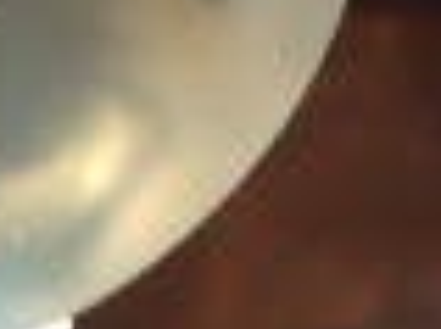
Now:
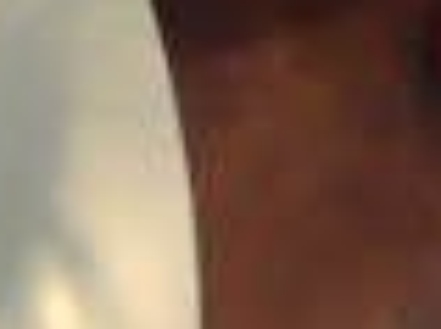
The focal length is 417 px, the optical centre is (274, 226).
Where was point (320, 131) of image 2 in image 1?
[392, 105]
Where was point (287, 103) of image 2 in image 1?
[376, 71]
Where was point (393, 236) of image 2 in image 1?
[412, 221]
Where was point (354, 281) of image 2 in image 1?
[366, 239]
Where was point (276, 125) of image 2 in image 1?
[360, 83]
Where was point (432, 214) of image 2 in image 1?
out of view
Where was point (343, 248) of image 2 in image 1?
[369, 207]
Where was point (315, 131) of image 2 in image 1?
[388, 103]
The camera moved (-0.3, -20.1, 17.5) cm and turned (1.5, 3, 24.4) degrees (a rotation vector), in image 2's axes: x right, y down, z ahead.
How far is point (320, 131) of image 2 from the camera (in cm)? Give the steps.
Same point in image 1: (392, 105)
Lens distortion: too large to triangulate
Depth ≈ 115.9 cm
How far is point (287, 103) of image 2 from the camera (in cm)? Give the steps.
Same point in image 1: (376, 71)
Lens distortion: too large to triangulate
Depth ≈ 110.2 cm
